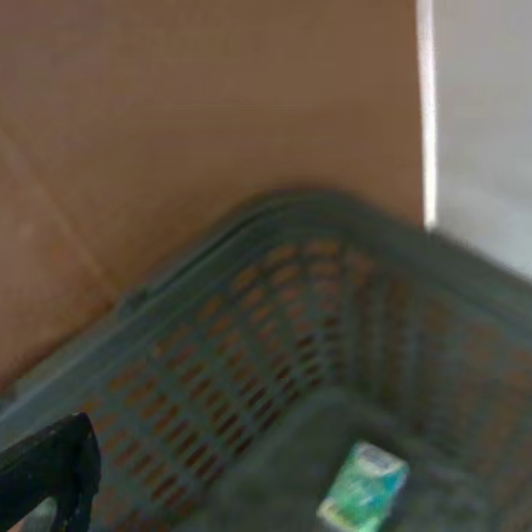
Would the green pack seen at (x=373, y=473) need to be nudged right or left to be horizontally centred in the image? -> Left
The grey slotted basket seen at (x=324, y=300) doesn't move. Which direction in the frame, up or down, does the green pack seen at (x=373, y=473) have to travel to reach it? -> Up
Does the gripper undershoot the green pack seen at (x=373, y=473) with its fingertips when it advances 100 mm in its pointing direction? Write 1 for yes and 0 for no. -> 1
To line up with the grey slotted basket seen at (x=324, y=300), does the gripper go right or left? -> Left
